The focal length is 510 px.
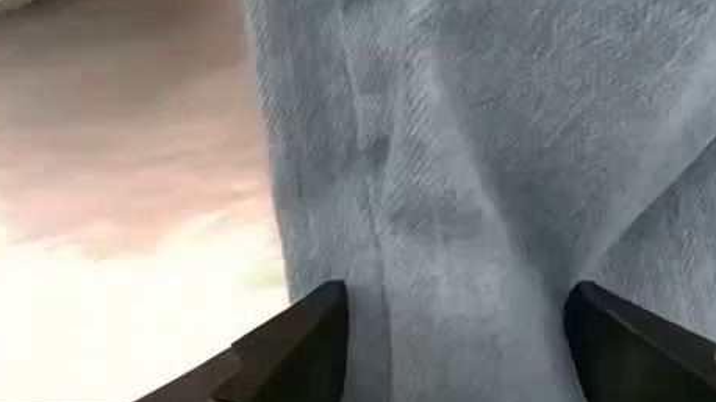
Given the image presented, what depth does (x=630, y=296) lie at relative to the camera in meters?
0.103

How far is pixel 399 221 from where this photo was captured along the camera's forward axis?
0.097 metres

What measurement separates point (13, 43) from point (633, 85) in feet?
0.493

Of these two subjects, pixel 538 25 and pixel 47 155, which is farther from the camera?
pixel 47 155

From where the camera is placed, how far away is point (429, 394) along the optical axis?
3.68 inches

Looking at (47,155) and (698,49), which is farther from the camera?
(47,155)

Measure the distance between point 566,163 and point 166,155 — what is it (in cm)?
9.4

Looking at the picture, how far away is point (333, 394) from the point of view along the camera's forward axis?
0.092 metres

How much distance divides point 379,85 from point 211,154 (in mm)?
50

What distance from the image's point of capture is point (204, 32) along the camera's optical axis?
140 mm

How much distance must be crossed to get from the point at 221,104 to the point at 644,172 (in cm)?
10.1

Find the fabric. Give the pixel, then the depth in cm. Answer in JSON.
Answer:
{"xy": [533, 169], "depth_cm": 9.9}

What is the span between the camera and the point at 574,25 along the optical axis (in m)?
0.095

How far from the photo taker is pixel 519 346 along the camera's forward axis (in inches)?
3.61

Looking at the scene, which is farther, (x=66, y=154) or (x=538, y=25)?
(x=66, y=154)

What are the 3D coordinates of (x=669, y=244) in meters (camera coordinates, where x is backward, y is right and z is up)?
(-0.103, 0.068, -0.009)

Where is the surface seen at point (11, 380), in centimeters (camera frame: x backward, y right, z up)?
(-11.2, -7.2, -3.8)

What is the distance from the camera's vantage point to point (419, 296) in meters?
0.095
